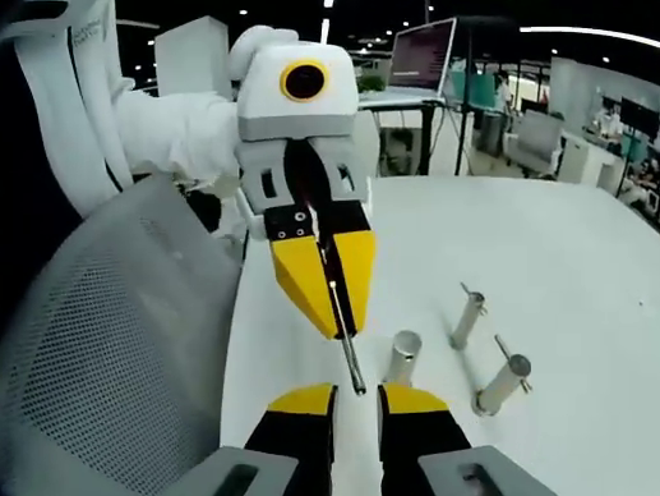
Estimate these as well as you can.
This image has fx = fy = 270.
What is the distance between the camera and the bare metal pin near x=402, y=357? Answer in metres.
0.159
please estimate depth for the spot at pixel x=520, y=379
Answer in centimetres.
12.7
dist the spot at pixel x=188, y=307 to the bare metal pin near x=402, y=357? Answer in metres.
0.213
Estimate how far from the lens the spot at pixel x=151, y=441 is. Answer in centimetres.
13.5
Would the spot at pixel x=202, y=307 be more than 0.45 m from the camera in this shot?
no
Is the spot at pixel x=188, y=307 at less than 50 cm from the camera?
yes
